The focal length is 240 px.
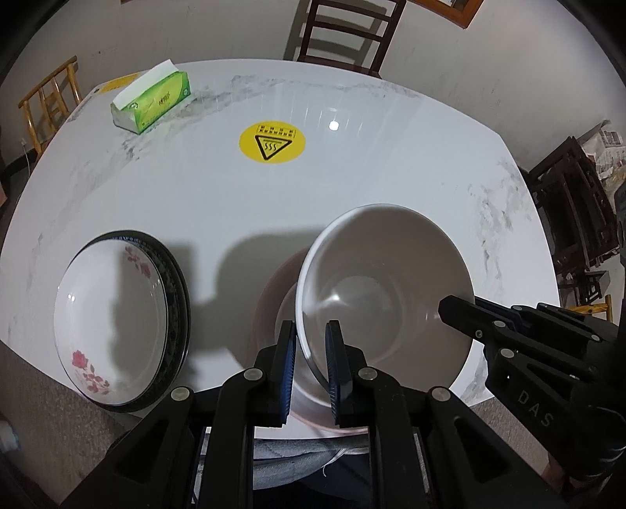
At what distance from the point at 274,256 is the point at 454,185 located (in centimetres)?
34.6

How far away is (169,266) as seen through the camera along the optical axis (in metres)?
0.210

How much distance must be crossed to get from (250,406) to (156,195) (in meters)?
0.302

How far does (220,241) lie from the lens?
256 mm

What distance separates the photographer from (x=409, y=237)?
5.61 inches

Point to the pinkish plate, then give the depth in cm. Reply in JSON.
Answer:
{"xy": [273, 289], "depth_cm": 16.4}

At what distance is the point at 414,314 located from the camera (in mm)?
164

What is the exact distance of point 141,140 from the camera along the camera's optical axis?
284 mm

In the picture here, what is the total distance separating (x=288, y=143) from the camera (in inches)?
12.64

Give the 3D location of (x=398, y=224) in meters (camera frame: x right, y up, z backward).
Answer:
(0.052, 0.025, -0.137)

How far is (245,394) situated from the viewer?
67mm

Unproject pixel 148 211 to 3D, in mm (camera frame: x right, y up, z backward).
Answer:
(-208, 70, -251)

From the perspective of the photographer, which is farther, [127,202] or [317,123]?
[317,123]

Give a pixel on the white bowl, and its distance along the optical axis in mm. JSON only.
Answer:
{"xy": [384, 285], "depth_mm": 172}

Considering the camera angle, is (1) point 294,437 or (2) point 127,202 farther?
(2) point 127,202

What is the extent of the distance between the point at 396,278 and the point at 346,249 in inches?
1.91

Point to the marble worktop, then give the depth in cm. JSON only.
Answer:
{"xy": [391, 165], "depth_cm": 34.5}

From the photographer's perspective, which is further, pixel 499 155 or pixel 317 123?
pixel 499 155

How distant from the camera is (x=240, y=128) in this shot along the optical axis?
318 mm

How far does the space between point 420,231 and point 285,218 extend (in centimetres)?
17.7
